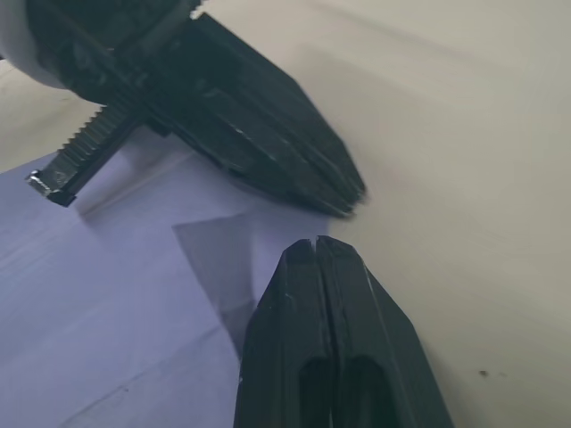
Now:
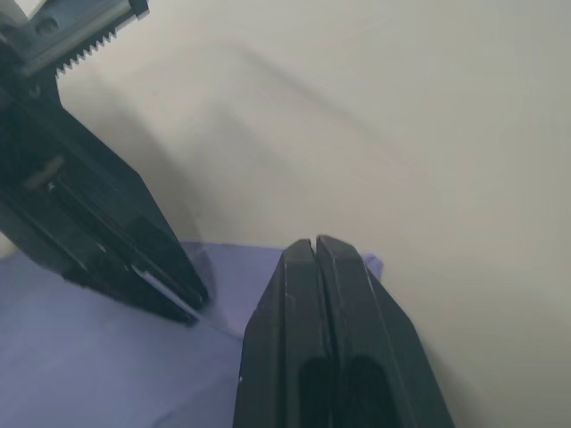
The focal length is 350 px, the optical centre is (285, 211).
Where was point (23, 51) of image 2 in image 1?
out of view
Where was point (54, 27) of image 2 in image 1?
out of view
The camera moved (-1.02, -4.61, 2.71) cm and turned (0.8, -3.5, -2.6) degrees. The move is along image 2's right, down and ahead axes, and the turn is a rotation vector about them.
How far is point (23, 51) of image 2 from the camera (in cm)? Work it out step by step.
Same point in image 1: out of view, so can't triangulate
Estimated depth ≈ 9.4 cm
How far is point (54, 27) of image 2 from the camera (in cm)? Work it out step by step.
Same point in image 1: out of view, so can't triangulate
Estimated depth ≈ 9.7 cm
